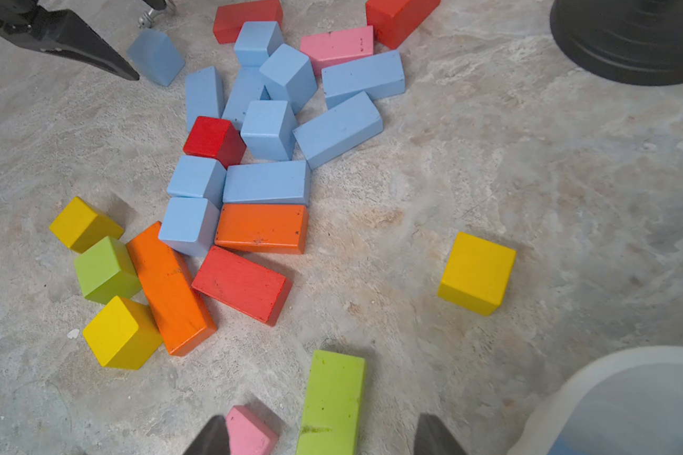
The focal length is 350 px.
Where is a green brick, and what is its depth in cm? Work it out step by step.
Position in the image: (332, 418)
Edge pixels: (302, 416), (357, 425)
Span in pixels = sqrt((357 - 302)**2 + (425 - 416)**2) = 56 px
Physical span ~ 3.0 cm
Depth = focal length * physical span / span in pixels = 350 * 3.0 / 56 = 18.8 cm
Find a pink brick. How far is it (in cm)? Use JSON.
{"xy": [250, 451], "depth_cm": 19.3}
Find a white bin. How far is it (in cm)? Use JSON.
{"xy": [652, 359], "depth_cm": 12.7}
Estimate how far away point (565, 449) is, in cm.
15.8
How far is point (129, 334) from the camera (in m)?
0.218
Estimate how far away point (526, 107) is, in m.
0.250
